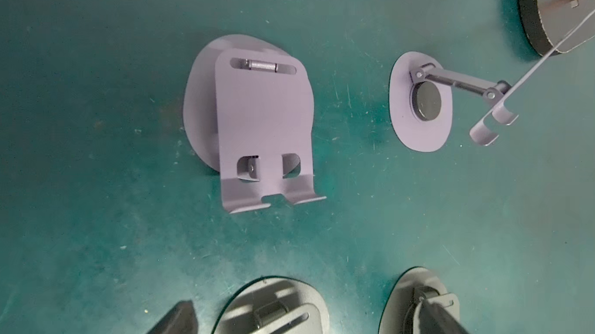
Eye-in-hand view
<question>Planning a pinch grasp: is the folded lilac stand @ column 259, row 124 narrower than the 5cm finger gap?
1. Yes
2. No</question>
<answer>2</answer>
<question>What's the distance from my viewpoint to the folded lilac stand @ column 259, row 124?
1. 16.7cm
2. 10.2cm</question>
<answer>1</answer>
